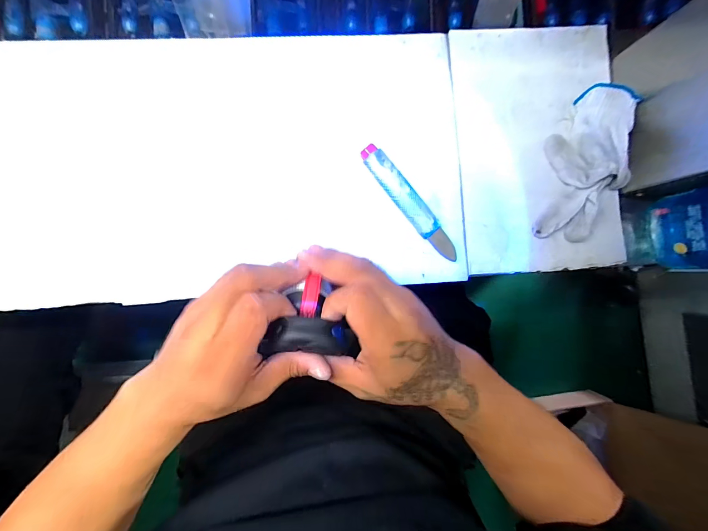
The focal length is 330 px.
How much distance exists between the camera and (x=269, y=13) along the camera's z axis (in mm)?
426

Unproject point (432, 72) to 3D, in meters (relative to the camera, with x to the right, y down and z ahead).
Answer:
(0.093, -0.229, 0.392)

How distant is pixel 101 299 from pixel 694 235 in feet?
2.141

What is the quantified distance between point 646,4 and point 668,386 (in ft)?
3.437

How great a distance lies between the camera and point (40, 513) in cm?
25.4

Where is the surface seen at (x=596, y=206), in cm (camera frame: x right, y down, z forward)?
(28.1, -6.9, 38.4)

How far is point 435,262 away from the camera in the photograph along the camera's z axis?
39.0 cm

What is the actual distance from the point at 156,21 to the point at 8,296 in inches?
14.61

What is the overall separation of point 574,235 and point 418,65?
10.81 inches

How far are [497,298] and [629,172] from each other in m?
0.832

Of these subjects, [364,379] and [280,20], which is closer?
[364,379]

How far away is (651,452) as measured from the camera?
1.106m

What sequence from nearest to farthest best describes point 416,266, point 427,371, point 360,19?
point 427,371 < point 416,266 < point 360,19

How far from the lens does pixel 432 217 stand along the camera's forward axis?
1.240 feet

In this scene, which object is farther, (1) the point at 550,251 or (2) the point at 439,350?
(1) the point at 550,251

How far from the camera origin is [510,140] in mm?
407

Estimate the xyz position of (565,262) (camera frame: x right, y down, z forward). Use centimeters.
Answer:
(25.6, -0.4, 40.0)

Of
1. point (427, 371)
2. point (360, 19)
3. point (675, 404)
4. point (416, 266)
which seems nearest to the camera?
point (427, 371)

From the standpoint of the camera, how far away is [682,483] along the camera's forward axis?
40.43 inches

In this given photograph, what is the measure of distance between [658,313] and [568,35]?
1023mm

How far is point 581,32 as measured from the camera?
0.404m

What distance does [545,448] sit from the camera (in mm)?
292

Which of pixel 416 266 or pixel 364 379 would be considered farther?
pixel 416 266
